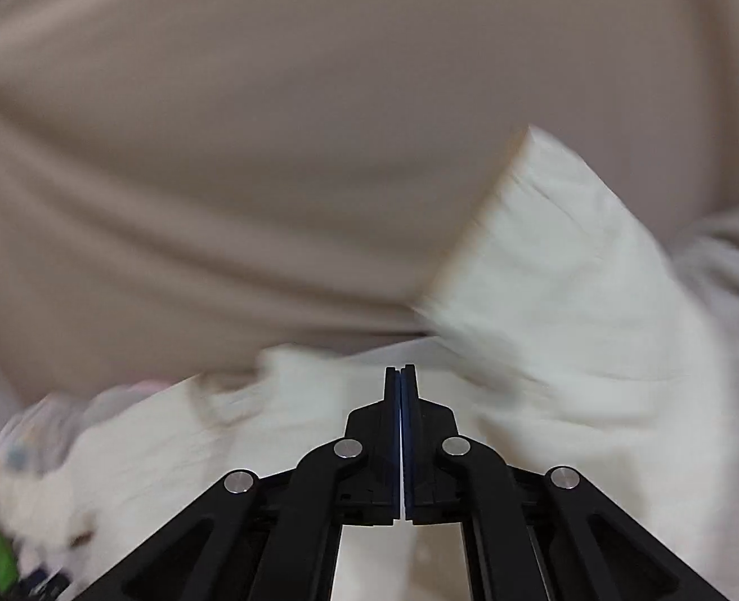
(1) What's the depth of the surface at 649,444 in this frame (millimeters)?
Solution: ~194 mm.
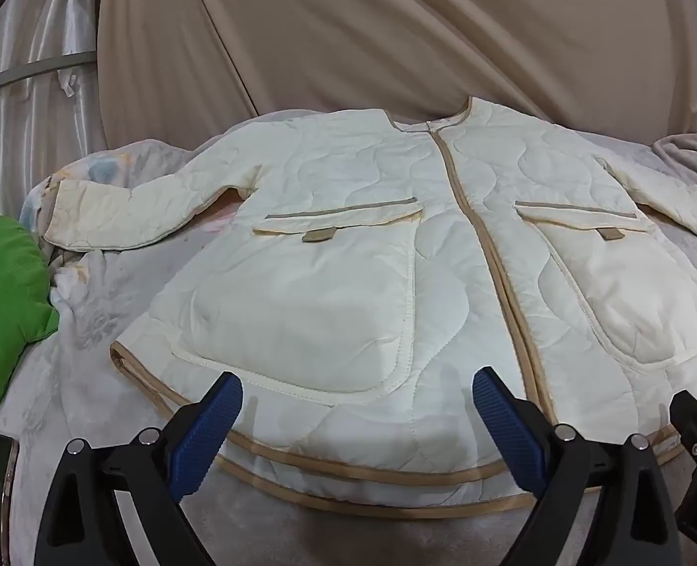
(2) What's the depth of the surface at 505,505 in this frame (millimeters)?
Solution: ~89 mm.
